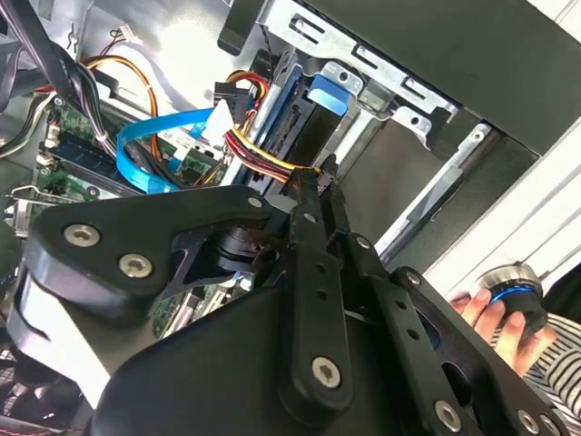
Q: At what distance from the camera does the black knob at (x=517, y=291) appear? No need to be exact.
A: About 38 centimetres.
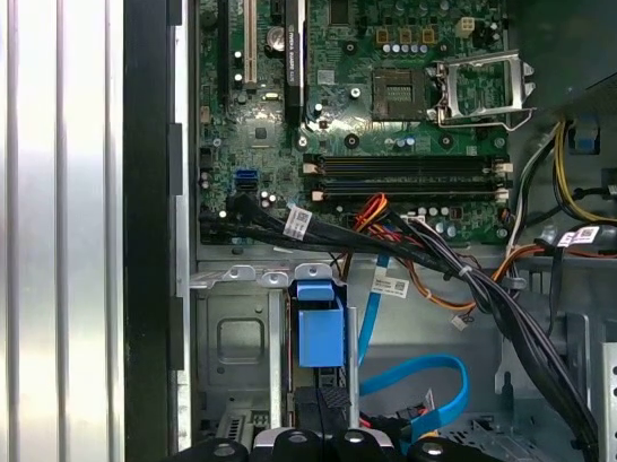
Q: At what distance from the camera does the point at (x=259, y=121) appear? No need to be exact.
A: About 35 centimetres.
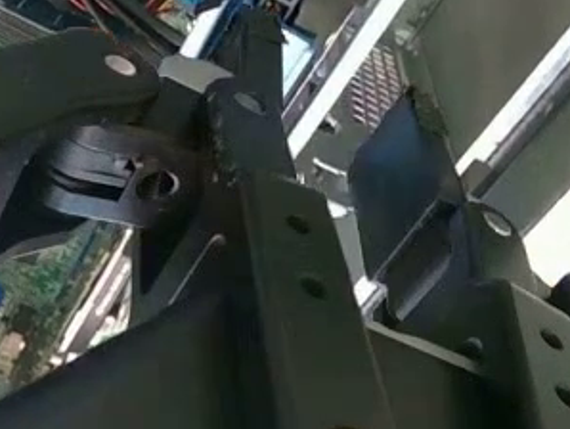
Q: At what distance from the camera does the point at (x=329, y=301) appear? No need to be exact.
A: About 8 centimetres.
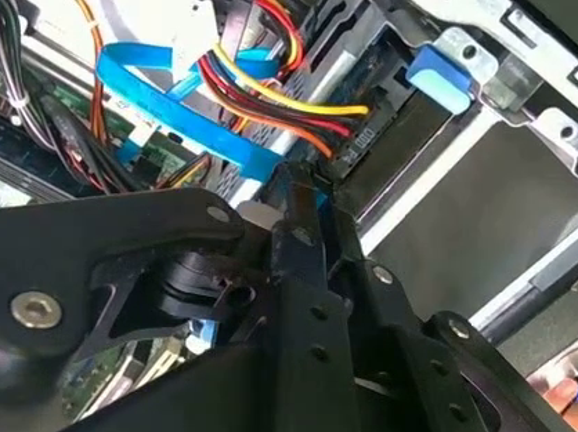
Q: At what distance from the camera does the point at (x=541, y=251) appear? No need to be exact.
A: About 16 centimetres.
